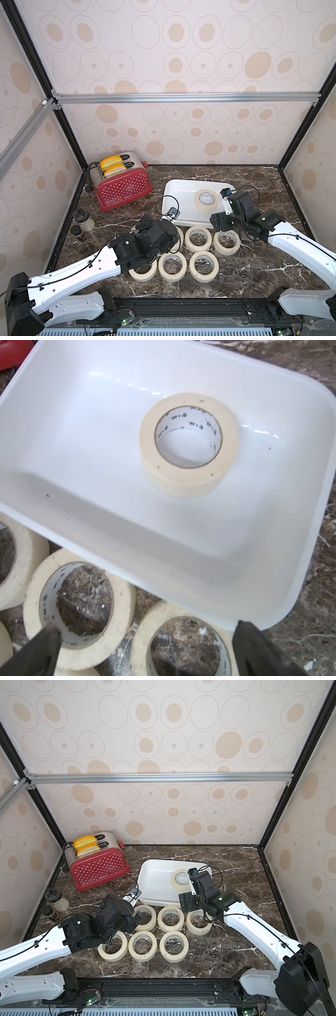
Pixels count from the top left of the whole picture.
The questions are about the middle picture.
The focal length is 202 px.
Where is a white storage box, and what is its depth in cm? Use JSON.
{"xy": [80, 449], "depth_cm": 28.9}
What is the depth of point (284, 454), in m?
0.26
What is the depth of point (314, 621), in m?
0.22
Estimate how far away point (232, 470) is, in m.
0.27
